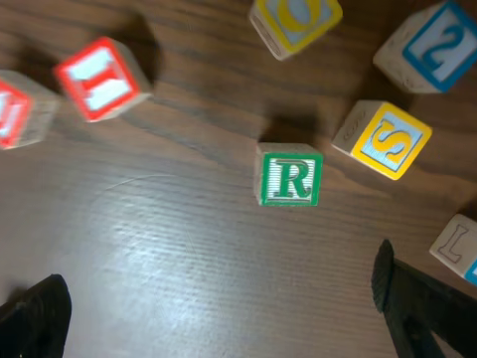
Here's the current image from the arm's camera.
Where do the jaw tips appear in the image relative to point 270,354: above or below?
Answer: above
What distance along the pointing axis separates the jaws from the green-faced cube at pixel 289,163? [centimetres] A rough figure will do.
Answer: 8cm
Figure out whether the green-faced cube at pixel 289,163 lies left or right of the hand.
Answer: right
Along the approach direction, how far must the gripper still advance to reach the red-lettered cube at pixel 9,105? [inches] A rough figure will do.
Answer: 3in
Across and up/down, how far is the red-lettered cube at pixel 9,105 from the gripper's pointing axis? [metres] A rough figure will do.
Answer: left by 0.10m, up by 0.04m
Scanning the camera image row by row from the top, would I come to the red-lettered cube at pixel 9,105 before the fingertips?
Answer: yes
